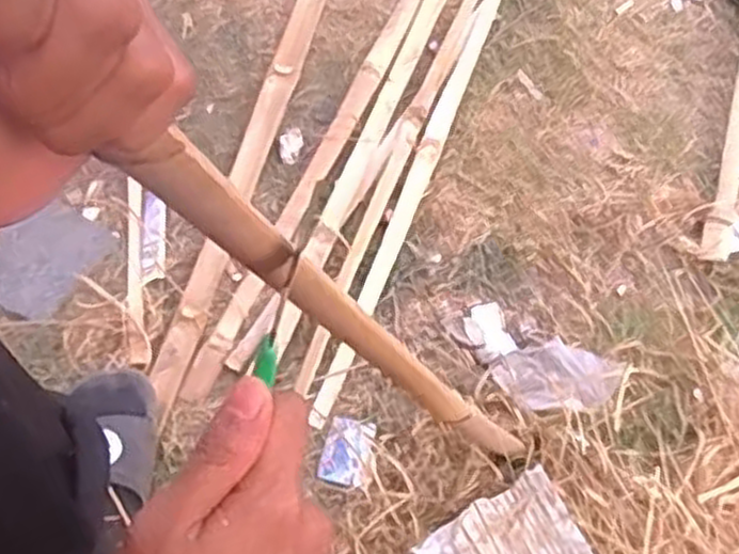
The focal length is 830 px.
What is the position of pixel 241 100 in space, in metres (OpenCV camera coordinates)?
(-0.152, -0.212, 0.978)

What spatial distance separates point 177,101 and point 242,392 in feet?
0.40

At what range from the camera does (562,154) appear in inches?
35.91

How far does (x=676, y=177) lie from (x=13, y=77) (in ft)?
2.69

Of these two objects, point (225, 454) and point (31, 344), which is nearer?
point (225, 454)

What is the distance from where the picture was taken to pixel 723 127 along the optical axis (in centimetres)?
92.6

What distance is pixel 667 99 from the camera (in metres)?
0.94

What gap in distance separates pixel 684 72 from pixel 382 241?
16.73 inches

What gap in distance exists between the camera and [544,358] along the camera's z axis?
802mm

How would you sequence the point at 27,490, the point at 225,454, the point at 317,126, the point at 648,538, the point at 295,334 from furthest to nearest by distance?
the point at 317,126 > the point at 295,334 > the point at 648,538 > the point at 27,490 > the point at 225,454

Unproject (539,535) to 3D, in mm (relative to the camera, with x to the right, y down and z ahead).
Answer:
(141, 213, 695)

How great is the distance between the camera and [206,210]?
0.27 metres

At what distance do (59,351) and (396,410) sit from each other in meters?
0.35

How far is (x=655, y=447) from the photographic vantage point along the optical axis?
765mm

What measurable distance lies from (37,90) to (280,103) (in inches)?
31.31

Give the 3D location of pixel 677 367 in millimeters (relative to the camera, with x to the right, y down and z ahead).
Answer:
(296, 86, 798)

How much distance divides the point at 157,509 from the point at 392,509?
0.48 meters

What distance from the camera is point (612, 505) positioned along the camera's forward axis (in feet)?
2.28

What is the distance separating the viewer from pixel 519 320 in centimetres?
84.8

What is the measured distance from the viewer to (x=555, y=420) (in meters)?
0.75

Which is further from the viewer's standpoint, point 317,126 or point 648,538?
point 317,126

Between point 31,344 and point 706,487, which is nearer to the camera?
point 706,487

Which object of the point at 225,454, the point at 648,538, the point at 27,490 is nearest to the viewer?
the point at 225,454
